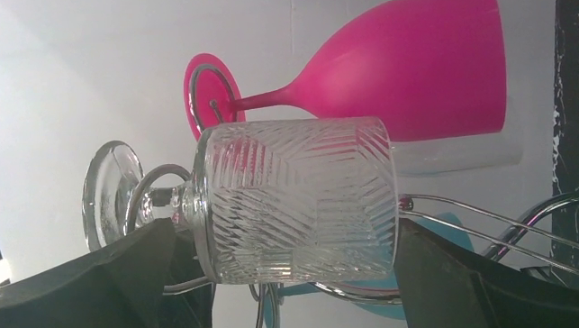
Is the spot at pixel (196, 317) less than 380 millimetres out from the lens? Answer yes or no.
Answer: Yes.
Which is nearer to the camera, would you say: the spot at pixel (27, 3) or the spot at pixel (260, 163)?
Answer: The spot at pixel (260, 163).
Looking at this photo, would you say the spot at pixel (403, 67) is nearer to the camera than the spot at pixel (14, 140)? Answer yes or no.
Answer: Yes.
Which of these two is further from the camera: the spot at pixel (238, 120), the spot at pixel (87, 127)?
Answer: The spot at pixel (87, 127).
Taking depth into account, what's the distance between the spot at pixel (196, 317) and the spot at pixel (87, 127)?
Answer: Roughly 548 millimetres.
